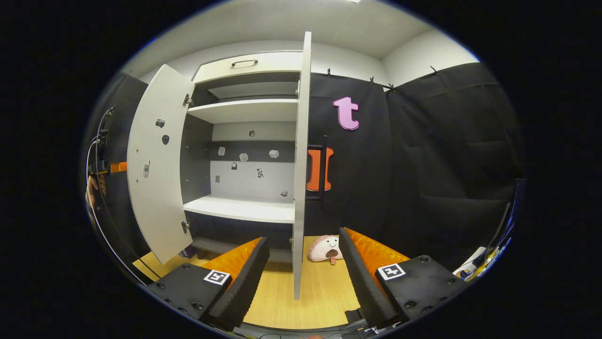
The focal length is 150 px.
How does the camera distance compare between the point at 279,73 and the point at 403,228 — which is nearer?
the point at 279,73

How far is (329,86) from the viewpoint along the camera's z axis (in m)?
0.638

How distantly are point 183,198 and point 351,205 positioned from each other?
677 millimetres

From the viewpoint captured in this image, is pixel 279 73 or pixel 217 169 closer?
pixel 279 73

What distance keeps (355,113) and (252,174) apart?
562 millimetres

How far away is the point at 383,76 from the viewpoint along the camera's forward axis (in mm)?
892

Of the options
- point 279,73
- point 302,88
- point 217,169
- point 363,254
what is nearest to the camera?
point 363,254

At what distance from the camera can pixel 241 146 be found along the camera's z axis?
1.584 feet

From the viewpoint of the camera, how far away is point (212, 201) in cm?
41.3

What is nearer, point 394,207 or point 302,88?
point 302,88

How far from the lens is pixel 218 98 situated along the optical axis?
1.398 feet

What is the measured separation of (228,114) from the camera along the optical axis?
0.370 m

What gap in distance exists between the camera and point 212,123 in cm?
44.3

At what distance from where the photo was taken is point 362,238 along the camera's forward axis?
0.380 feet

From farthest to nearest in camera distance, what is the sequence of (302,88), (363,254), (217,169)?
(217,169)
(302,88)
(363,254)

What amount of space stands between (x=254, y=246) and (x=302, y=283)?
38.9 cm

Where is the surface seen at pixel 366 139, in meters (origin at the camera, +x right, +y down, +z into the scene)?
(0.306, -0.179, 0.650)

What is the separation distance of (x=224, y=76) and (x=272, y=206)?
1.478ft

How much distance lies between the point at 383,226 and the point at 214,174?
2.750ft

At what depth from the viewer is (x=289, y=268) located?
42.9 cm

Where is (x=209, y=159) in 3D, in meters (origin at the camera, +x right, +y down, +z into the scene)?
(-0.336, -0.055, 0.473)

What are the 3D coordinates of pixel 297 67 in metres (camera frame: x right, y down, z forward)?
(-0.012, -0.311, 0.299)

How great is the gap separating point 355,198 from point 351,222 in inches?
5.53
